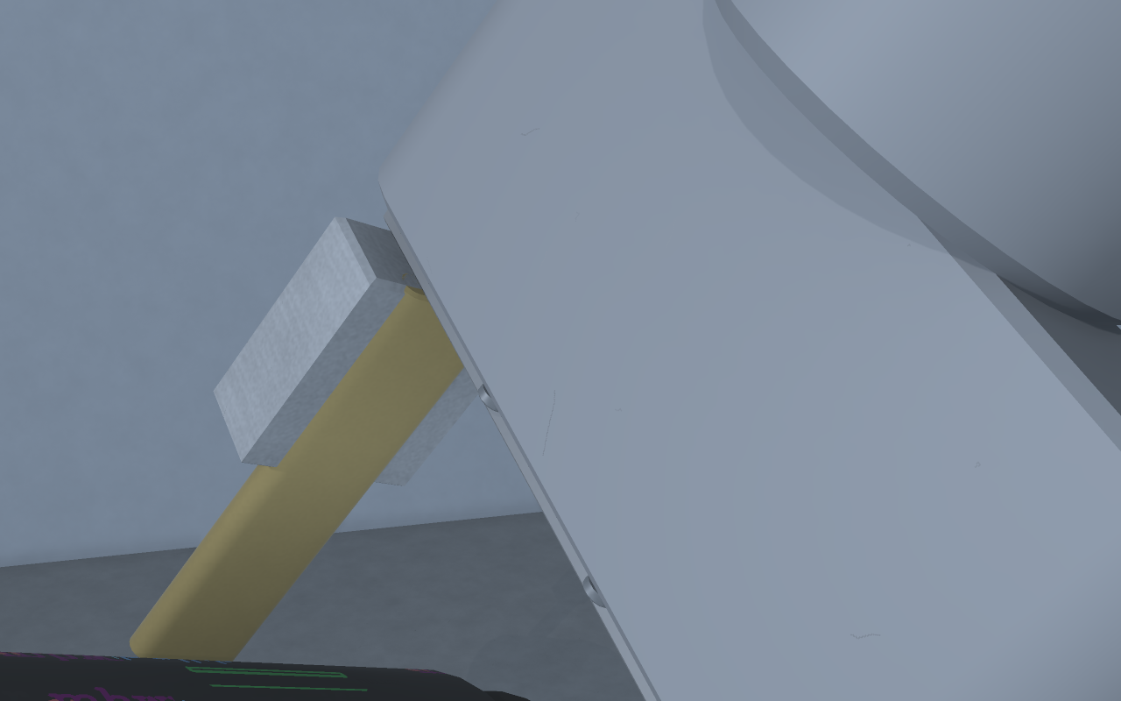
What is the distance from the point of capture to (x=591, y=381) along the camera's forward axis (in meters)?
0.194

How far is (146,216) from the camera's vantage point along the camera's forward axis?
302.2 centimetres

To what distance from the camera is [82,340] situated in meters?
3.068

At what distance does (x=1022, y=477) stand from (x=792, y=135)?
0.050m

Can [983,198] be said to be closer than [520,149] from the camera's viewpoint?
Yes

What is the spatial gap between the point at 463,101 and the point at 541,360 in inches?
1.75

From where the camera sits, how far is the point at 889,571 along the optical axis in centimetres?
15.9

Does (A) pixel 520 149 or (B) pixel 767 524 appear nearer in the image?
(B) pixel 767 524

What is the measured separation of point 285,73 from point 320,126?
0.124m

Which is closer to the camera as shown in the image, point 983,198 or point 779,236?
point 983,198

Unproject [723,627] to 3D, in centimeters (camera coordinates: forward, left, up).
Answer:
(17.3, -1.8, -3.1)

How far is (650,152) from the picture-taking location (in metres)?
0.194

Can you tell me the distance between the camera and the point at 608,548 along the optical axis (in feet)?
0.615

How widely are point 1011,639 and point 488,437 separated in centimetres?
320.0

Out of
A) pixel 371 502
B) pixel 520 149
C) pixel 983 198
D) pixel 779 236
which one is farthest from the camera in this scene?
pixel 371 502

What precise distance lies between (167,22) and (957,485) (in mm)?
2940

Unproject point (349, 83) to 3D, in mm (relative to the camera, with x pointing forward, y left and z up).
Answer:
(3032, 413, 523)

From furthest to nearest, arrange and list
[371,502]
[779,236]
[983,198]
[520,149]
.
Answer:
1. [371,502]
2. [520,149]
3. [779,236]
4. [983,198]

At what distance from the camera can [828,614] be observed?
163mm

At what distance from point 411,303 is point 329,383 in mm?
19

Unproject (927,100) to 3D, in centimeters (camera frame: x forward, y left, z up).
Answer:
(15.0, -3.6, 2.4)

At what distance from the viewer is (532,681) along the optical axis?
2.746 m

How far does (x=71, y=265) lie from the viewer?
9.899ft
